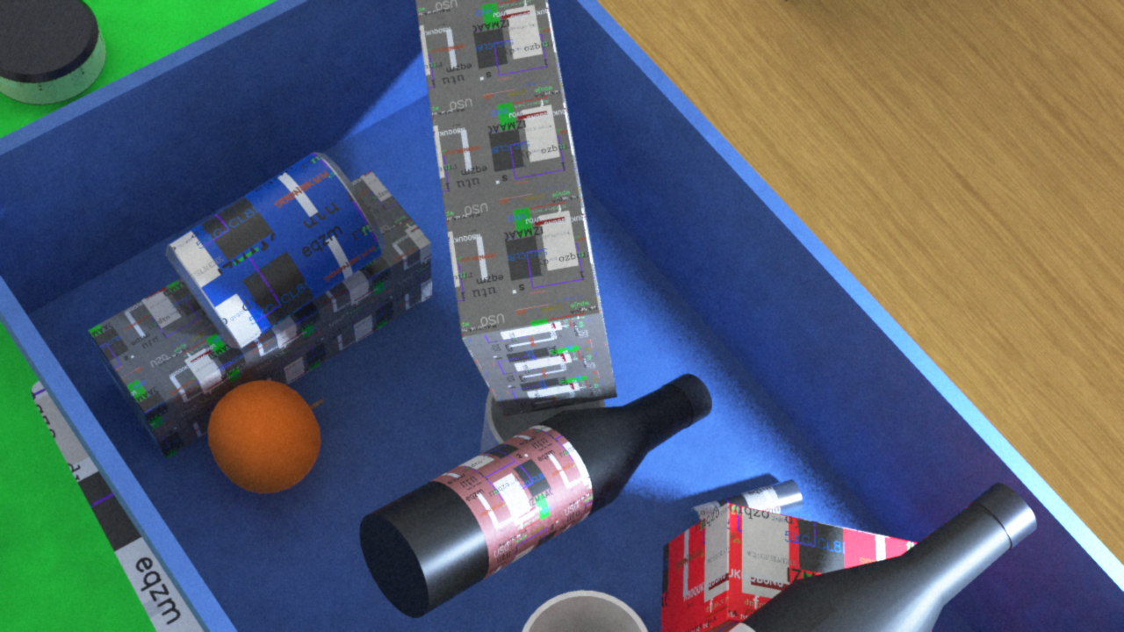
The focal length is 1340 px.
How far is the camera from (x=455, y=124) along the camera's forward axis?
0.699 m

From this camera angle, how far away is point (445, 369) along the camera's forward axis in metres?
0.908

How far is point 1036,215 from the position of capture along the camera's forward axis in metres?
1.907

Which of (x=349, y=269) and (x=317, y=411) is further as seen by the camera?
(x=317, y=411)

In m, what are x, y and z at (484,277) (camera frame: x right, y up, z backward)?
(-0.039, 0.019, -0.671)

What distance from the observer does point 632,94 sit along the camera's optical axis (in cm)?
85.5

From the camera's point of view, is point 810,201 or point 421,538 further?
point 810,201

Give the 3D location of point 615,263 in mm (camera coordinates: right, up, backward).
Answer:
(38, 37, -958)

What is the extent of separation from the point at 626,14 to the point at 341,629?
1358 mm

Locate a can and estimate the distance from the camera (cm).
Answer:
(277, 248), 77.0 cm

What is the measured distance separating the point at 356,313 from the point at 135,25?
1.048 feet

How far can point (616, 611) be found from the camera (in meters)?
0.709

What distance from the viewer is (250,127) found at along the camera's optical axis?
894 millimetres

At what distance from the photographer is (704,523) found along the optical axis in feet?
2.431

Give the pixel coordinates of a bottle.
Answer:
[517,495]

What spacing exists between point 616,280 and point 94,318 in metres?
0.357

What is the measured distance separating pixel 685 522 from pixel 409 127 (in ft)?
1.164

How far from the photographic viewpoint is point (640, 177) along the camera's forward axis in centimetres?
90.7

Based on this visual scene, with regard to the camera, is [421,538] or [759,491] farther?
[759,491]
